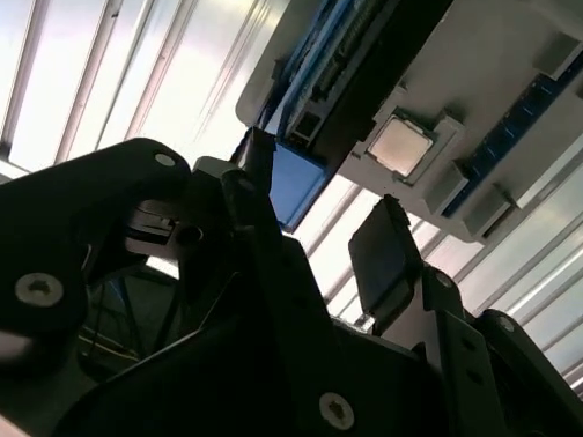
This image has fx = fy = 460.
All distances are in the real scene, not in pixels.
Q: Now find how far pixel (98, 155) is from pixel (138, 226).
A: roughly 17 millimeters
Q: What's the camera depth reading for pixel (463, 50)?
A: roughly 277 millimeters
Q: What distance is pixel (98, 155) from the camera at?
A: roughly 98 millimeters
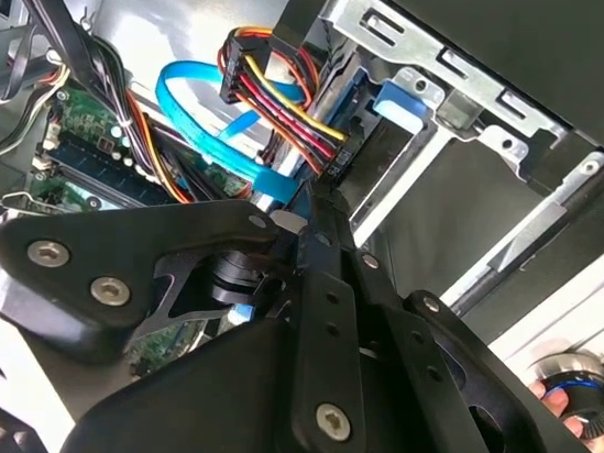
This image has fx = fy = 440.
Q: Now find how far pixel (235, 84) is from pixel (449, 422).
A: roughly 123 millimeters
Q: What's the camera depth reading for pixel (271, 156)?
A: roughly 225 millimeters
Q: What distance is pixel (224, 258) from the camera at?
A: roughly 111 millimeters
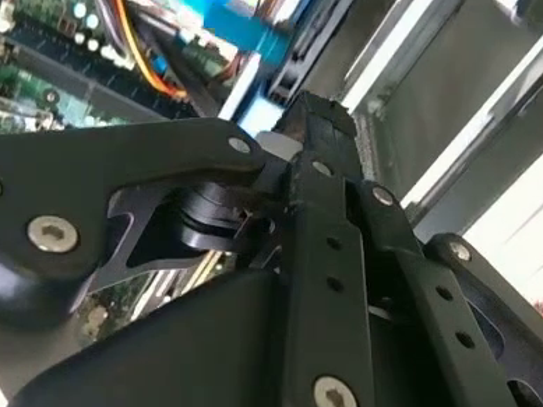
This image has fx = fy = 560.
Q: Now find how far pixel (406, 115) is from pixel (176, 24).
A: roughly 143 millimeters
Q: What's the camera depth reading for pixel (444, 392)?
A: roughly 81 millimeters
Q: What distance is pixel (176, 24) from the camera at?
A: roughly 296 millimeters
